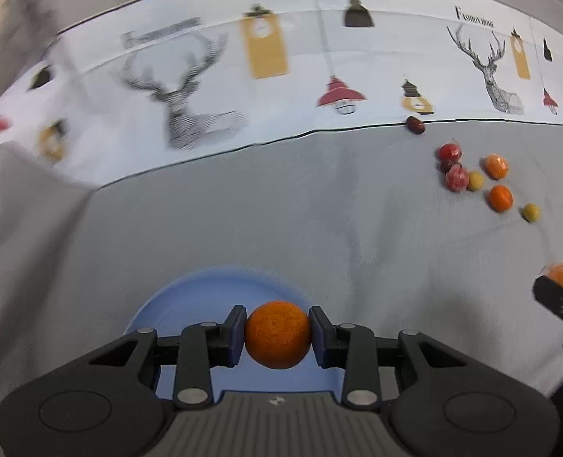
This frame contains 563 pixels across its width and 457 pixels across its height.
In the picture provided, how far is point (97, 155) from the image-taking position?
1.265ft

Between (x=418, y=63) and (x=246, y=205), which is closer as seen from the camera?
(x=246, y=205)

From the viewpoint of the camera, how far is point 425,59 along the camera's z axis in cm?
42.8

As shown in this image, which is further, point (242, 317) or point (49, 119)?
point (49, 119)

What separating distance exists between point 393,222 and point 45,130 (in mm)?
487

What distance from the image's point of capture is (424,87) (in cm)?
43.9

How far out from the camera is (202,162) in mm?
383

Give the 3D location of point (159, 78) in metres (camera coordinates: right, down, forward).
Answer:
(-0.199, -0.249, 0.397)

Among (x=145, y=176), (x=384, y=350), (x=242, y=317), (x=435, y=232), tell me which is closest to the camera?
(x=384, y=350)

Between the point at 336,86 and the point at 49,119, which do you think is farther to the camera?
the point at 336,86

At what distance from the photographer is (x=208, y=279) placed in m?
0.262

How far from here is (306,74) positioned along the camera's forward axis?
0.423 m

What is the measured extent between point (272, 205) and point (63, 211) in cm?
27.6

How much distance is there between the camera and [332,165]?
14.35 inches

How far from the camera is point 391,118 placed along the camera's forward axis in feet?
1.364

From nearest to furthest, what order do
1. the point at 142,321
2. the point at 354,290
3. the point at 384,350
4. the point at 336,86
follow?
1. the point at 384,350
2. the point at 142,321
3. the point at 354,290
4. the point at 336,86

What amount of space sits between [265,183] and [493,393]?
329mm

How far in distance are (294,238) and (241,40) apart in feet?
1.096

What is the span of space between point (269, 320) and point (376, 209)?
235 mm

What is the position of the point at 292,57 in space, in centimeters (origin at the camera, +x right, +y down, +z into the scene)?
(1.8, -28.0, 41.2)

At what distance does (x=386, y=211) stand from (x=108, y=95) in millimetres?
468

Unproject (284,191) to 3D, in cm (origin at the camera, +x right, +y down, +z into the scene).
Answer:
(0.3, -4.5, 34.6)

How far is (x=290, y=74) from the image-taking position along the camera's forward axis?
1.381 ft
